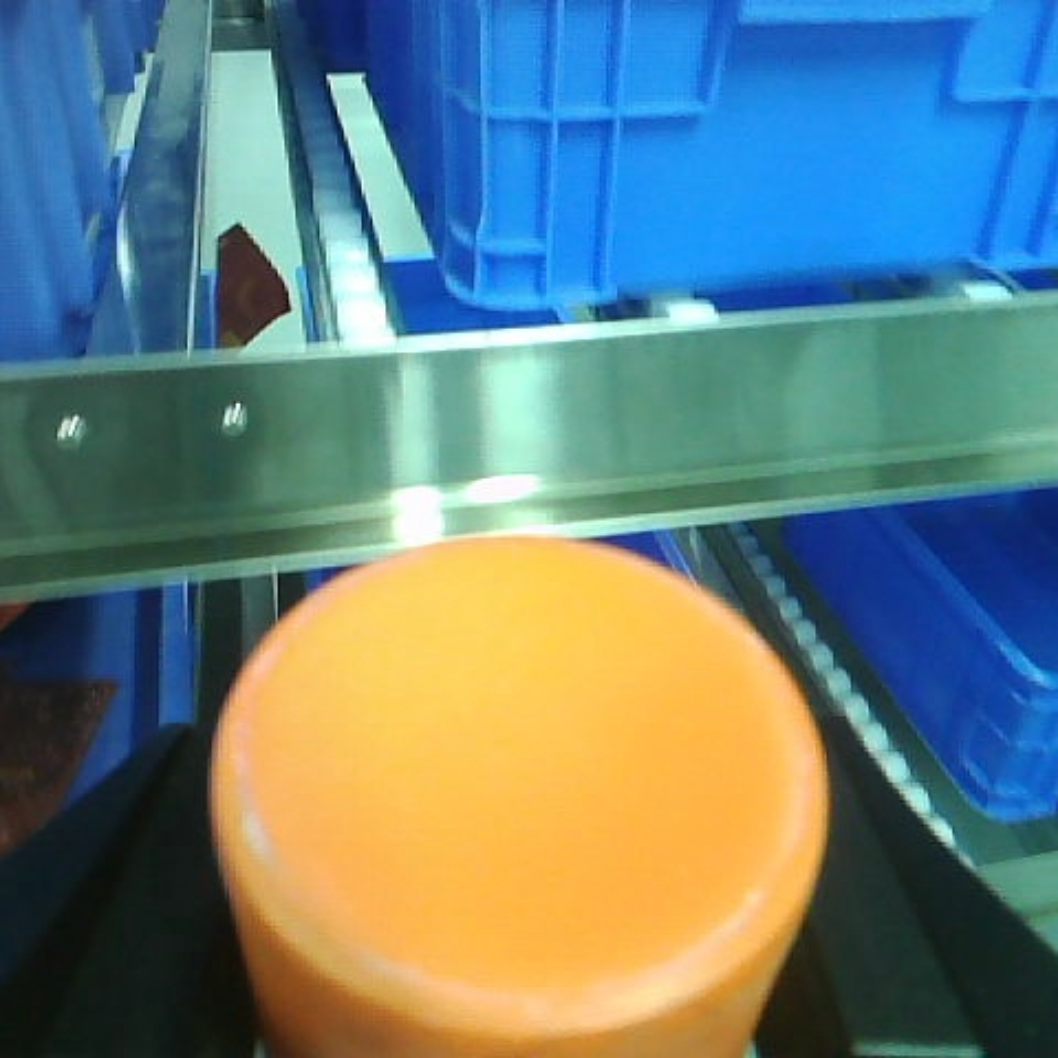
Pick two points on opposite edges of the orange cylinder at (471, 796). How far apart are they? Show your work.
True span ≈ 4.6 cm
Endpoints: (212, 796), (827, 796)
Span in the image = 827 - 212 = 615 px
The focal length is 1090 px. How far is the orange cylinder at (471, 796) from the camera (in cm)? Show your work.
Distance from the camera = focal length × true span / span in the image = 1090 × 4.6 / 615 = 8.2 cm
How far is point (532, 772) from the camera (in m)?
0.081
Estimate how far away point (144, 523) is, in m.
0.412
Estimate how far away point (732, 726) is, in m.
0.084
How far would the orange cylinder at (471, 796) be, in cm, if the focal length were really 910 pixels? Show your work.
Distance from the camera = focal length × true span / span in the image = 910 × 4.6 / 615 = 6.8 cm
